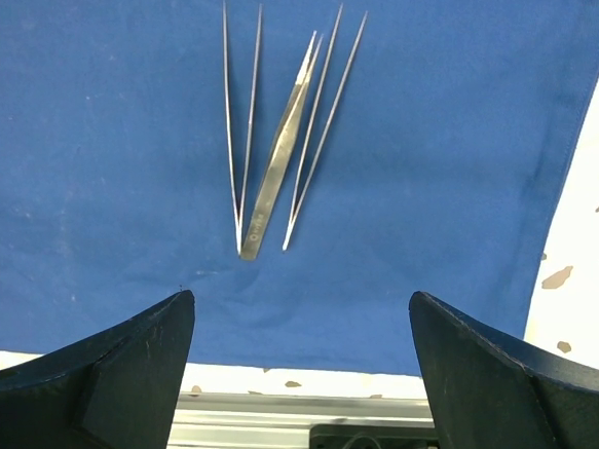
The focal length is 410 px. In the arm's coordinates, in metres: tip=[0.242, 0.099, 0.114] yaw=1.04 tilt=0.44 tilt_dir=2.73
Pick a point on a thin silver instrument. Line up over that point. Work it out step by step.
Thin silver instrument: pixel (354, 46)
Spot straight below the gripper: (312, 213)
Gap right in the image ≈ 0.019 m
Gap up in the image ≈ 0.088 m
Image right, in the arm's axes = (cos(yaw), sin(yaw)) = (cos(1.04), sin(1.04)) = (0.506, 0.862)
Image up, in the arm's axes = (-sin(yaw), cos(yaw)) = (-0.862, 0.506)
Move = gap right × image right + gap up × image up = 0.019 × (0.506, 0.862) + 0.088 × (-0.862, 0.506) = (-0.066, 0.061) m
New position = tip + move = (0.242, 0.099) + (-0.066, 0.061) = (0.176, 0.160) m
Distance to move = √((-0.066)² + 0.061²) = 0.090 m
Lined up before moving (within 0.02 m)? 0.090 ≥ 0.02, so no
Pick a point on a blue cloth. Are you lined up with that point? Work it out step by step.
Blue cloth: pixel (102, 210)
Spot straight below the gripper: (312, 213)
Gap right in the image ≈ -0.126 m
Gap up in the image ≈ 0.001 m
Image right, in the arm's axes = (cos(yaw), sin(yaw)) = (cos(1.04), sin(1.04)) = (0.506, 0.862)
Image up, in the arm's axes = (-sin(yaw), cos(yaw)) = (-0.862, 0.506)
Move = gap right × image right + gap up × image up = -0.126 × (0.506, 0.862) + 0.001 × (-0.862, 0.506) = (-0.065, -0.108) m
New position = tip + move = (0.242, 0.099) + (-0.065, -0.108) = (0.177, -0.009) m
Distance to move = √((-0.065)² + (-0.108)²) = 0.126 m
Lined up (within 0.02 m)? 0.126 ≥ 0.02, so no
